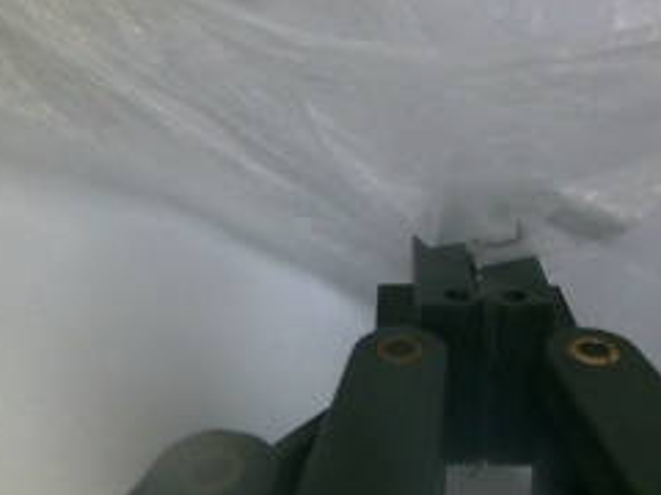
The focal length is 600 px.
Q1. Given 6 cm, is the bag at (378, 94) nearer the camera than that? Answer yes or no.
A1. No.

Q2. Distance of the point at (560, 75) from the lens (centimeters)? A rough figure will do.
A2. 14

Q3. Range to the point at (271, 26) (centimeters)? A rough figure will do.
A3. 16

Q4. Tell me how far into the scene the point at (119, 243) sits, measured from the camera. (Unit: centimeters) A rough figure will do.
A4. 15

